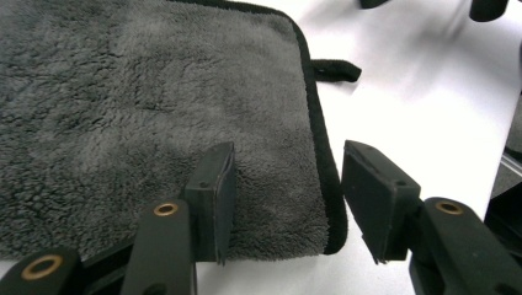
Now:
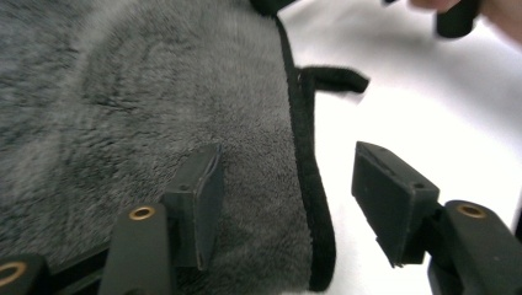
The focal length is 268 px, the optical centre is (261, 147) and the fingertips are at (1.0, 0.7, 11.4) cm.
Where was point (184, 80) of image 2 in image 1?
[213, 85]
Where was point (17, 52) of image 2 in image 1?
[69, 55]
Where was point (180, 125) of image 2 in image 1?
[211, 120]
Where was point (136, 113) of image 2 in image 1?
[174, 113]
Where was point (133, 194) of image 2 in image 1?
[172, 173]
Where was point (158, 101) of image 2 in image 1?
[191, 104]
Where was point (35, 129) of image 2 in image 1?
[91, 120]
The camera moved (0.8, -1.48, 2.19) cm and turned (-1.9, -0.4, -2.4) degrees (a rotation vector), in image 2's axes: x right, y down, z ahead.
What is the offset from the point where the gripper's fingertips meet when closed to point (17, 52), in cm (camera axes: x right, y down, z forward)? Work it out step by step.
In image 1: (69, 55)
Lens distortion: small
Without the rotation = (69, 55) rotated by (1.9, 0.4, 2.4) degrees = (74, 37)
Disparity in x = 74 - 17 = 57 px
Pixels from centre = 74 - 261 = -187 px
Depth = (focal length * move right - pixels from centre * move ahead) / disparity = (268 * 0.8 - (-187) * 2.19) / 57 = (214.4 - (-409.53)) / 57 = 623.93 / 57 = 10.9 cm
Right of the camera = (x - centre x) * depth / focal length = (17 - 261) * 10.9 / 268 = -9.9 cm
Down from the camera = (y - centre y) * depth / focal length = (52 - 147) * 10.9 / 268 = -3.9 cm
From the fingertips = (right, down, depth) - fingertips = (-9.9, -3.9, 10.9) - (1.0, 0.7, 11.4) = (-10.9, -4.6, -0.5) cm
Would closing now pinch that exact spot? no
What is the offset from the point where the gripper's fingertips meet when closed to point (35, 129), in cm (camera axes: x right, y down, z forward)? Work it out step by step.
In image 1: (91, 120)
Lens distortion: small
Without the rotation = (91, 120) rotated by (1.9, 0.4, 2.4) degrees = (94, 104)
Disparity in x = 94 - 35 = 59 px
Pixels from centre = 94 - 261 = -167 px
Depth = (focal length * move right - pixels from centre * move ahead) / disparity = (268 * 0.8 - (-167) * 2.19) / 59 = (214.4 - (-365.73)) / 59 = 580.13 / 59 = 9.8 cm
Right of the camera = (x - centre x) * depth / focal length = (35 - 261) * 9.8 / 268 = -8.3 cm
Down from the camera = (y - centre y) * depth / focal length = (129 - 147) * 9.8 / 268 = -0.7 cm
From the fingertips = (right, down, depth) - fingertips = (-8.3, -0.7, 9.8) - (1.0, 0.7, 11.4) = (-9.3, -1.4, -1.6) cm
Would closing now pinch that exact spot? no
